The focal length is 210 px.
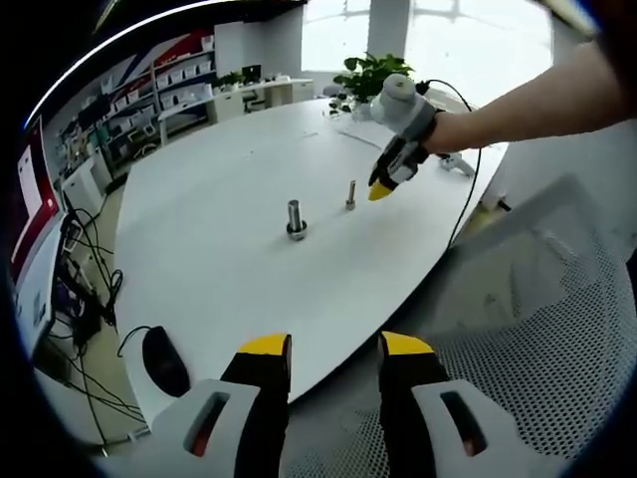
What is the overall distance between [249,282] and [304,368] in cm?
15.0

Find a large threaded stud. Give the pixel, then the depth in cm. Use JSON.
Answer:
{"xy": [296, 216], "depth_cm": 32.7}

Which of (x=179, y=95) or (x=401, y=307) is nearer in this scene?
(x=401, y=307)

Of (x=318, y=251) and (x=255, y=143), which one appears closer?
(x=318, y=251)

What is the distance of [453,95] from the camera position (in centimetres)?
187.5

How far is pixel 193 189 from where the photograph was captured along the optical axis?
1.513 feet

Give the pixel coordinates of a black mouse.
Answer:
(164, 360)

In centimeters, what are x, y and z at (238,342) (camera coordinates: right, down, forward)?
(-12.2, 13.1, 23.5)

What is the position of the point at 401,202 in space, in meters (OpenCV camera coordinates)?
(0.154, -0.086, 0.438)

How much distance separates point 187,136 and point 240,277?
0.992m

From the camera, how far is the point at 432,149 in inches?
9.43

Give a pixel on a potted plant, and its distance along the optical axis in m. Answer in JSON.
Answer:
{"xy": [376, 75], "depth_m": 0.750}

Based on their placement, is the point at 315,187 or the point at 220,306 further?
the point at 315,187

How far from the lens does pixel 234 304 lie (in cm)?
27.1

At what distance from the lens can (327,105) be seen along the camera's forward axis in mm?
1092

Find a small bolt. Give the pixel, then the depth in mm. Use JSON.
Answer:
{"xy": [350, 194], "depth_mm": 400}

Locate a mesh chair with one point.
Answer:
(537, 329)

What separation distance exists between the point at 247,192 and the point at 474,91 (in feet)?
9.807

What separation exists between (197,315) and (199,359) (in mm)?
69

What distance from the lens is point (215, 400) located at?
0.163ft

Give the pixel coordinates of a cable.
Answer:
(472, 189)

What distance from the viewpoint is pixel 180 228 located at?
367 millimetres

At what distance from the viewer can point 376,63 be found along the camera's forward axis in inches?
29.25
